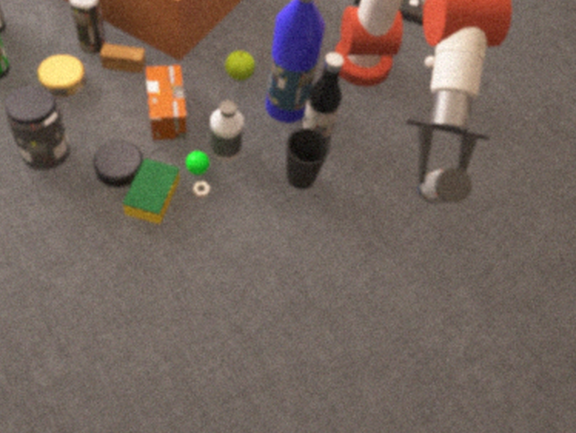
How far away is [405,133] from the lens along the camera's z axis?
1.324m

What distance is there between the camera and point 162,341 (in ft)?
3.472

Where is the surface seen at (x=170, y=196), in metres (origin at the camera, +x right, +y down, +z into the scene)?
(-0.210, -0.037, 1.167)

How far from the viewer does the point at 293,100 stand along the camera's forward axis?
48.91 inches

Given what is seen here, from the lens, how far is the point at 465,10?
92.8 cm

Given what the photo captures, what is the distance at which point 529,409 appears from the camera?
3.496 ft

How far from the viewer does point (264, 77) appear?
1.356m

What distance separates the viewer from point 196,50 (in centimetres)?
137.4

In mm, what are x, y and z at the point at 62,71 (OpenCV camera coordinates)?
(-438, -282, 1260)

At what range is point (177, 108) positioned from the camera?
3.948 ft

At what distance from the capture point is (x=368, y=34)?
1269 mm
